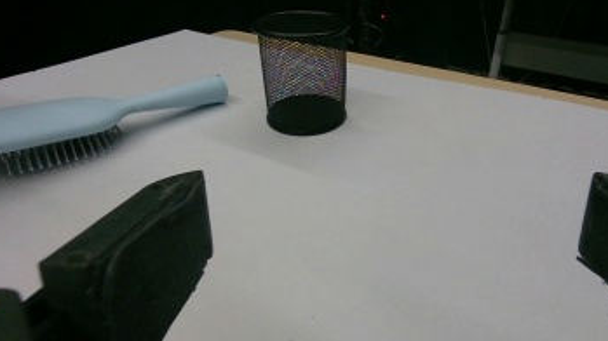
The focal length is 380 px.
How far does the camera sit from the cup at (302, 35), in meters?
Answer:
0.311
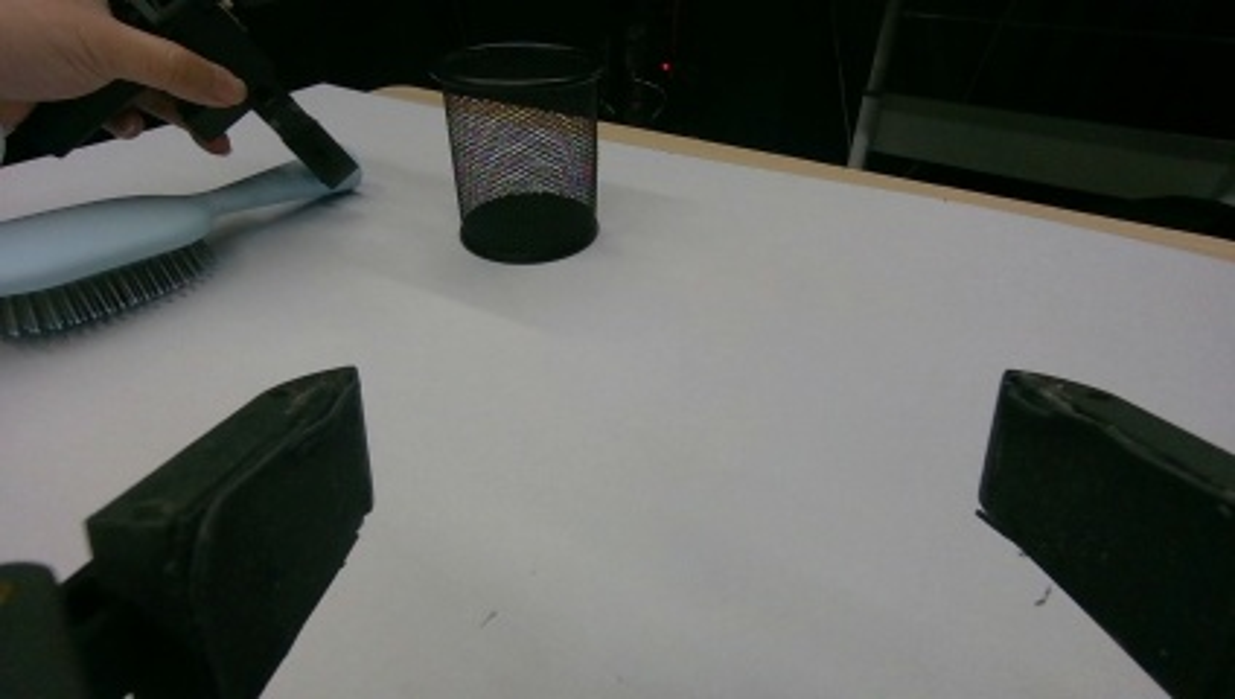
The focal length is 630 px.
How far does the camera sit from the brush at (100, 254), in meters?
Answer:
0.300
